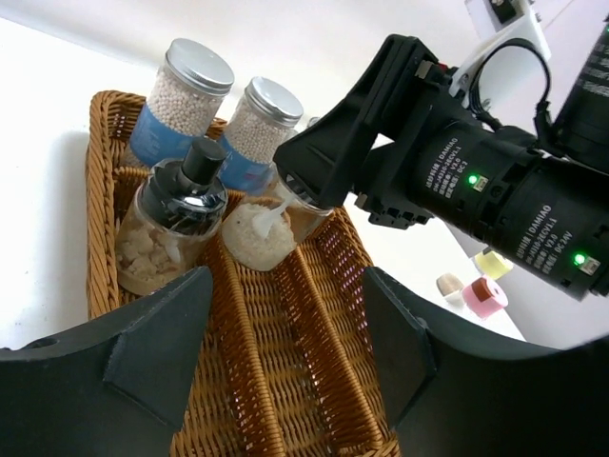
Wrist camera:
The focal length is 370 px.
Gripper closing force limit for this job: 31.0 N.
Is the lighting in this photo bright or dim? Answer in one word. Bright
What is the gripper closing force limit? 31.0 N
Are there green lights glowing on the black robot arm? Yes, there are.
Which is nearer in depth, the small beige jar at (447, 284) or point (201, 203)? point (201, 203)
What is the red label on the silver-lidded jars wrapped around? The labels on the silver-lidded jars are blue, not red, and they wrap around the clear sides of the jars.
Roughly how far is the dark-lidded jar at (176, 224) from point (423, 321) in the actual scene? 203 mm
